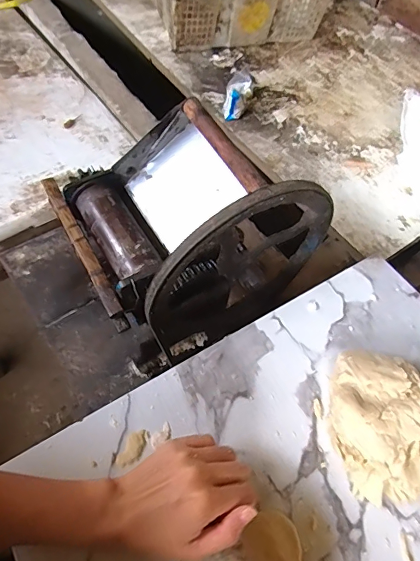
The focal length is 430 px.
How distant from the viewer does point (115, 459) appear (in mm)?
398

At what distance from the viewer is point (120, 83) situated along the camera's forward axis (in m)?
1.060

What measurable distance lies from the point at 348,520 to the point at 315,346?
0.166 m

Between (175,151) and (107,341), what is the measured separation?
325mm

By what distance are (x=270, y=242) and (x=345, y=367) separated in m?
0.168

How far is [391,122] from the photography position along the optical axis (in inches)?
41.54

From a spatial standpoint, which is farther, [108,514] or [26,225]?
[26,225]

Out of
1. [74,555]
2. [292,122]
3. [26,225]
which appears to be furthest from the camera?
[292,122]

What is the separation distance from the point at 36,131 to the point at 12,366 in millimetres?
697

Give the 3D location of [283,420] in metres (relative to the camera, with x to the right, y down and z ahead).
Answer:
(0.073, 0.138, 0.430)

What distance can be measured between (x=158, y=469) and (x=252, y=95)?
92.7 centimetres

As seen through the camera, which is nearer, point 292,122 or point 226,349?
point 226,349

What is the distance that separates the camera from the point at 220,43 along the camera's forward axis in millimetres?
1145

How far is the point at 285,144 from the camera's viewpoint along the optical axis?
3.194 feet

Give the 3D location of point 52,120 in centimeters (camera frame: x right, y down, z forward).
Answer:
(-37.1, -37.7, 98.5)

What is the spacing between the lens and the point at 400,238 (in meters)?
0.853

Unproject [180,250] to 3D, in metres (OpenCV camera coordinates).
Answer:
(-0.029, -0.030, 0.412)

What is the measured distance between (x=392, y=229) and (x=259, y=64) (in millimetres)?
602

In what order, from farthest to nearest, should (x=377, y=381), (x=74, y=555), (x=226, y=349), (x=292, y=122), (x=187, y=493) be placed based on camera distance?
1. (x=292, y=122)
2. (x=226, y=349)
3. (x=377, y=381)
4. (x=74, y=555)
5. (x=187, y=493)

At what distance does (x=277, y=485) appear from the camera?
1.306 ft

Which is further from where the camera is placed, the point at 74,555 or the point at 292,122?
the point at 292,122

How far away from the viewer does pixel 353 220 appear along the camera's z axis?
0.871 m

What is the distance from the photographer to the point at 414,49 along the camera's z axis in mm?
1238
